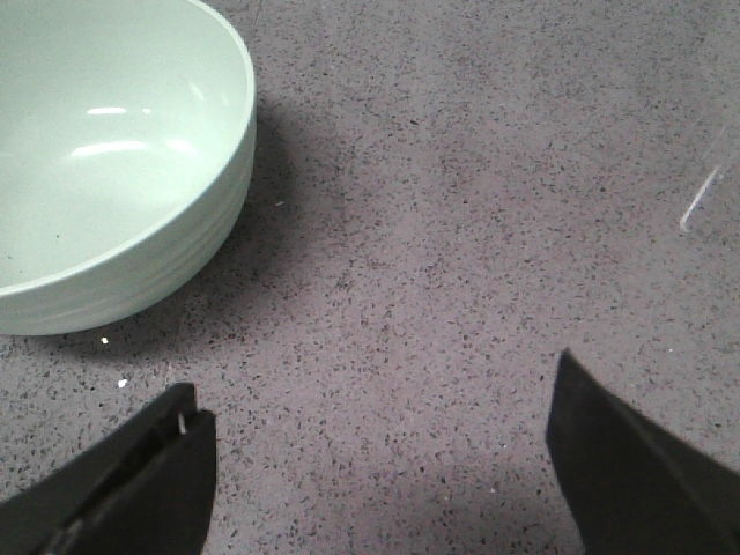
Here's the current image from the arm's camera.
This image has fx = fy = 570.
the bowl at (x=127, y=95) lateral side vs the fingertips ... Left.
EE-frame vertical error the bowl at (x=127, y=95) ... Up: 4.5cm.
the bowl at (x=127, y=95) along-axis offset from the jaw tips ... 25.4cm.
